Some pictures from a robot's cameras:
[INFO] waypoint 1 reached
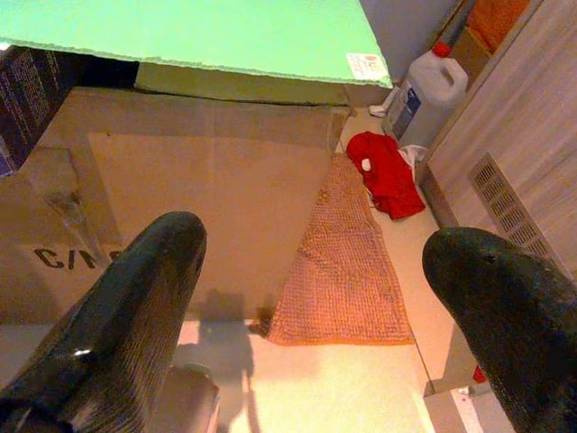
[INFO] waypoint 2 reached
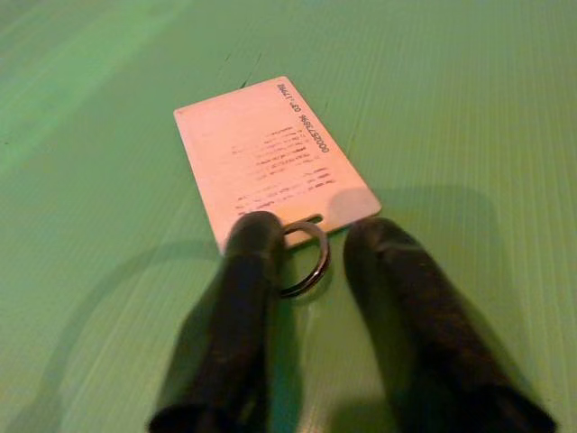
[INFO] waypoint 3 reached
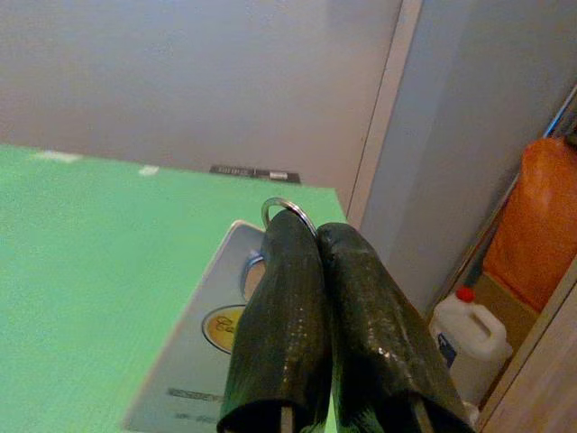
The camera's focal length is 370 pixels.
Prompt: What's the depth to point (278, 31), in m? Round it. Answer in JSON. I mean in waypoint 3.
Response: {"estimate_m": 0.62}

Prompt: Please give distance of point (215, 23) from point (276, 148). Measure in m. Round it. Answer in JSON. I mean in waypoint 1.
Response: {"estimate_m": 0.10}

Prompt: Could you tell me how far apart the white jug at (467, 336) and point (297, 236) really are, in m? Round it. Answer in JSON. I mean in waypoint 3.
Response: {"estimate_m": 0.78}

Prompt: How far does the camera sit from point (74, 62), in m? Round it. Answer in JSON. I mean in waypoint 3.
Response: {"estimate_m": 0.59}

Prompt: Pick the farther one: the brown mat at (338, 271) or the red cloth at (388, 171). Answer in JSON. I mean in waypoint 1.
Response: {"estimate": "red cloth"}

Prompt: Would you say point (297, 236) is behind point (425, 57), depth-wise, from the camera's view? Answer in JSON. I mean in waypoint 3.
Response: {"estimate": false}

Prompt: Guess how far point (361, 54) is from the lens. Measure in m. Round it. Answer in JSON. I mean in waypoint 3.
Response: {"estimate_m": 0.66}

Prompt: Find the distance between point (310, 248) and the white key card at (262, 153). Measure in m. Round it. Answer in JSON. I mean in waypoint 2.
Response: {"estimate_m": 0.04}

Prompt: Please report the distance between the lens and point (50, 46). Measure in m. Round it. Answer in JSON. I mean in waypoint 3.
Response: {"estimate_m": 0.57}

